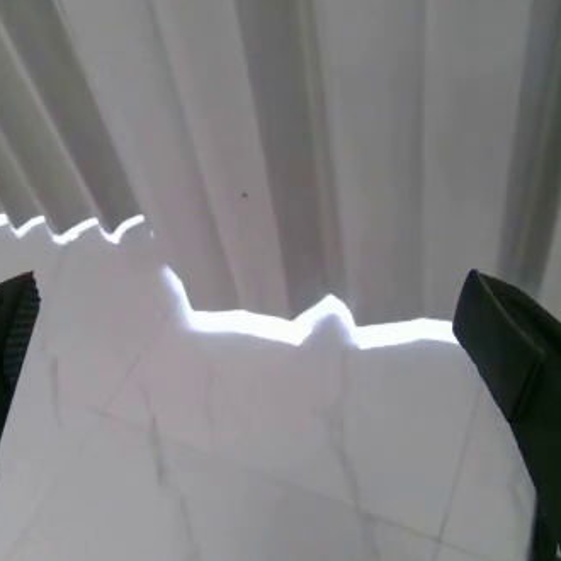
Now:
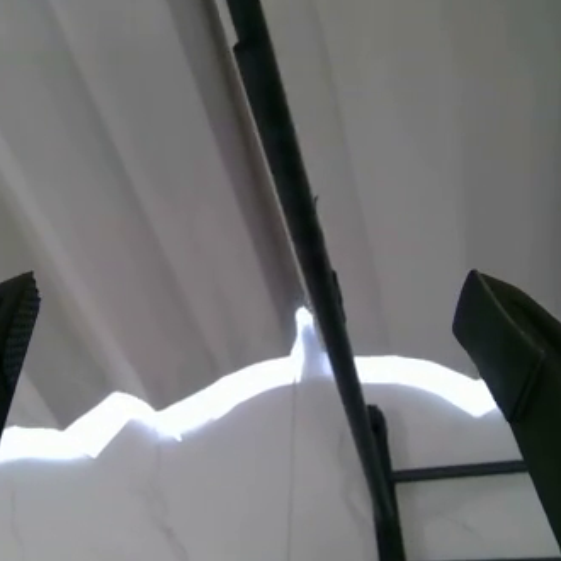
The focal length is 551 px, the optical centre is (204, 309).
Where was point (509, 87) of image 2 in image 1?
out of view
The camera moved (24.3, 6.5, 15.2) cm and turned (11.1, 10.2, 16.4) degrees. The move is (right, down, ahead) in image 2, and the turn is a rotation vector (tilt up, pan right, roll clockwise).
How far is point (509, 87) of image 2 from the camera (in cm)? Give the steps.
Match in image 1: out of view, so can't triangulate
Depth ≈ 68.2 cm
